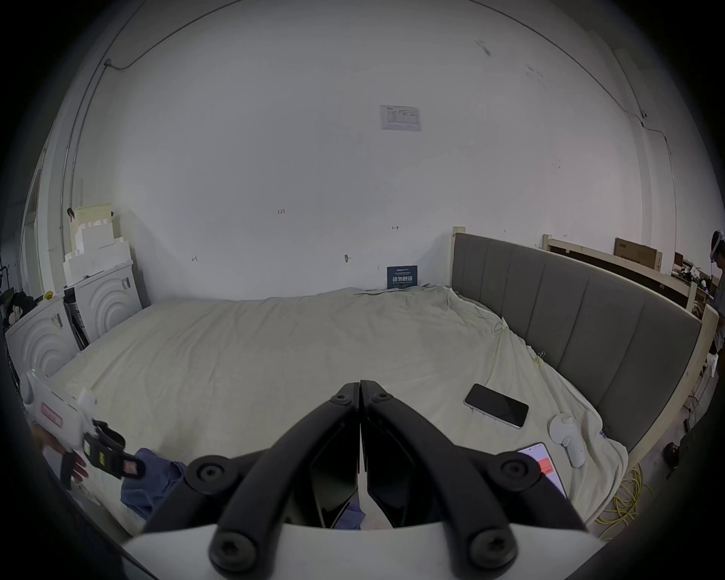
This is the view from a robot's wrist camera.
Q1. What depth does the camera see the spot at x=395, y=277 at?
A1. Approx. 47.5 in

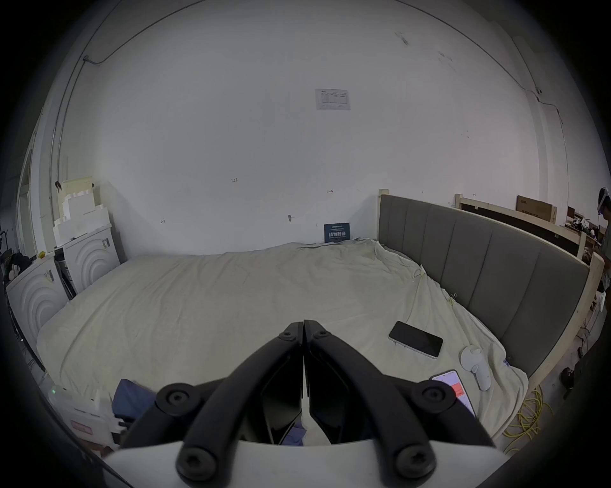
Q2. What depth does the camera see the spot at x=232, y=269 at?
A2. Approx. 33.9 in

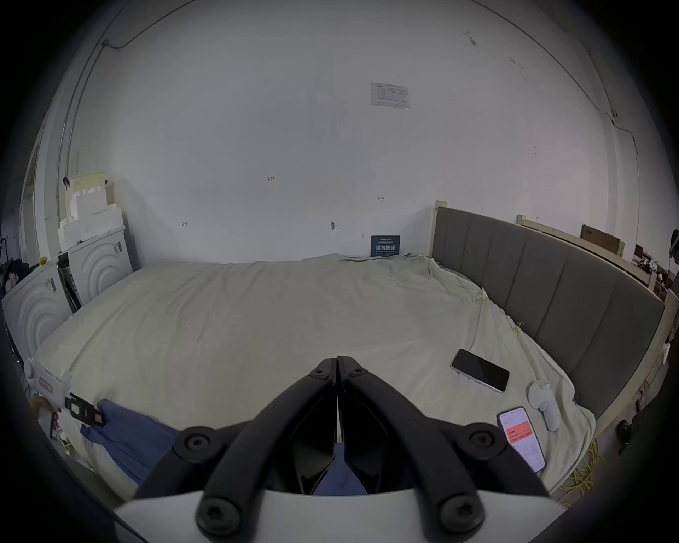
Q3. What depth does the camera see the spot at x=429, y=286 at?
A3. Approx. 28.7 in

